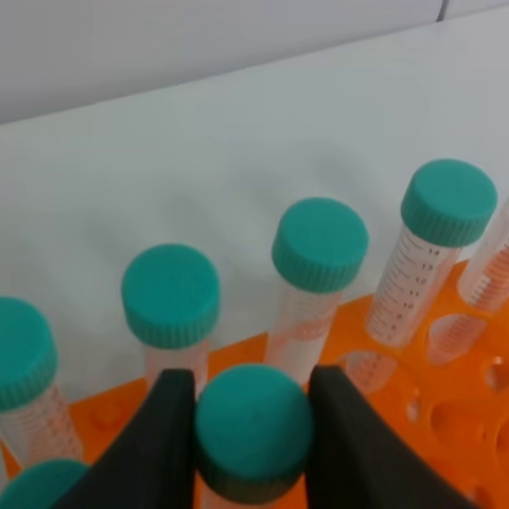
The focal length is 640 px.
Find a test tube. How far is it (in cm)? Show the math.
Pixel: (253, 423)
Edges: (195, 436), (312, 436)
Apparent span = 312 - 195 = 117 px
True span ≈ 1.9 cm
Distance = focal length · true span / apparent span = 640 · 1.9 / 117 = 10.4 cm
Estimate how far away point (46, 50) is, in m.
0.324
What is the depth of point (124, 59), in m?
0.347
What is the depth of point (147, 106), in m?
0.353
